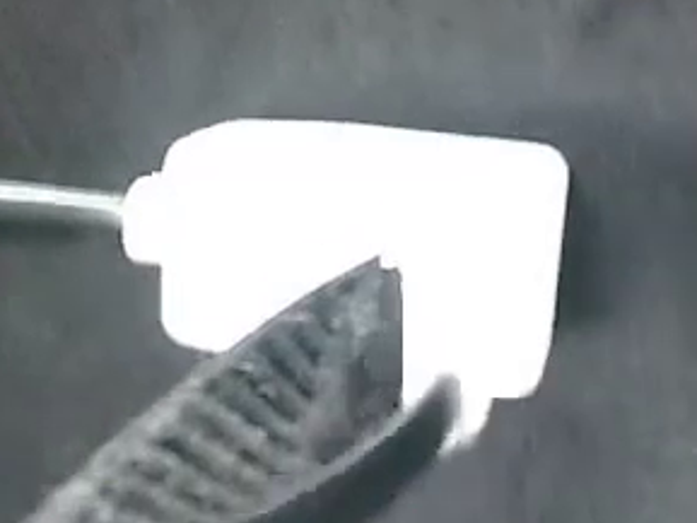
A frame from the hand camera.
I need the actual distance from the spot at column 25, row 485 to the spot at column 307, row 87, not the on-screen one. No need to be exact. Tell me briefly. My estimate is 8 cm.
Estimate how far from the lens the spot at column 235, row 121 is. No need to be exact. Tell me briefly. Roughly 15 cm from the viewpoint.
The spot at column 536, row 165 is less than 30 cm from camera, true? Yes
